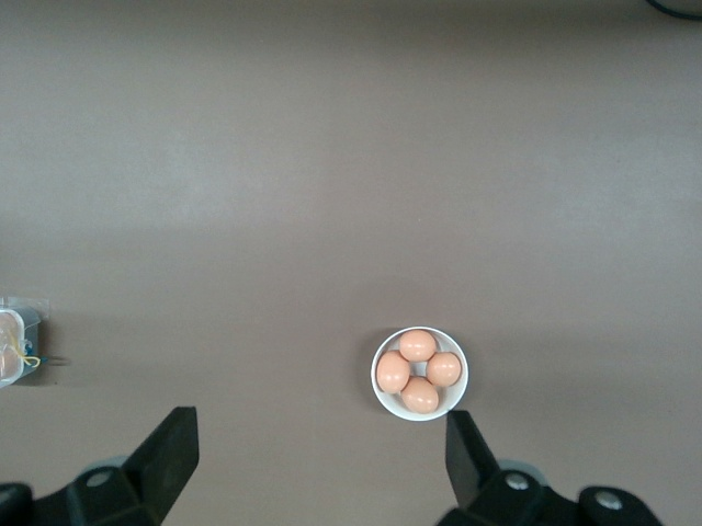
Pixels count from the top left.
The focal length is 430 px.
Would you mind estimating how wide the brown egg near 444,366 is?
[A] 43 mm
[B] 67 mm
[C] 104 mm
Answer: [A]
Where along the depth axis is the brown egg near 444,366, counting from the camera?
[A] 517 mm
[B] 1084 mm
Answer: [A]
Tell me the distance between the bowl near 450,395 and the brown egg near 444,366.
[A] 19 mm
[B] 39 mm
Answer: [B]
